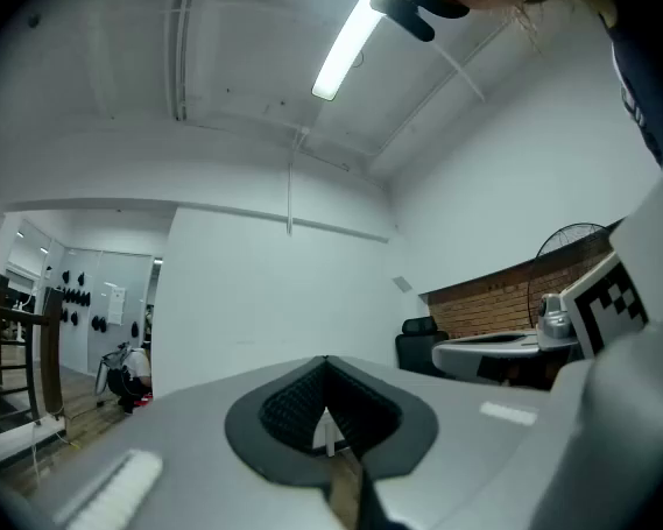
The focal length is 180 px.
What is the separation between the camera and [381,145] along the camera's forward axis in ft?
6.87

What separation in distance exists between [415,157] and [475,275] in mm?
1789

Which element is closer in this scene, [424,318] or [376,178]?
[424,318]

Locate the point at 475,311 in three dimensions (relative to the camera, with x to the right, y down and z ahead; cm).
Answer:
(147.2, 46.2, 146.9)

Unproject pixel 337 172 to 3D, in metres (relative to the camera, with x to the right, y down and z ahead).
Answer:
(0.082, -1.241, 2.219)

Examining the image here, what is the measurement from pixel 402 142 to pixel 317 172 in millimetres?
1212

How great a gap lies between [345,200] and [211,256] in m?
1.60

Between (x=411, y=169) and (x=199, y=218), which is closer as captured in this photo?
(x=199, y=218)

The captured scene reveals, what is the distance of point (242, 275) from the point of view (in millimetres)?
1318

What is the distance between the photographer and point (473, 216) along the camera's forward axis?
146.3 centimetres

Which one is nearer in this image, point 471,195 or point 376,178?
point 471,195

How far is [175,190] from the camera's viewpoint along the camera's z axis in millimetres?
1186

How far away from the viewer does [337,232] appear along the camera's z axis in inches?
76.38

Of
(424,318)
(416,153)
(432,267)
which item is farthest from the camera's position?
(416,153)

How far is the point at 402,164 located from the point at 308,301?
2.37m

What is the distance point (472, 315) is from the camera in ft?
4.90

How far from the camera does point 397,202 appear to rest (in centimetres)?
242.0

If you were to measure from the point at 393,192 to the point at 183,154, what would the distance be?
274.7cm

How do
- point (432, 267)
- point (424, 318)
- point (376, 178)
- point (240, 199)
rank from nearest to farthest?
point (240, 199)
point (424, 318)
point (432, 267)
point (376, 178)

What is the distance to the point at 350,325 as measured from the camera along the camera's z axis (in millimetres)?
1613

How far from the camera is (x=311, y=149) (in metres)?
2.11

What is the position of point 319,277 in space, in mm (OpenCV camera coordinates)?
(-110, 120, 1640)

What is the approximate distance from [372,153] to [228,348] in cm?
270.5
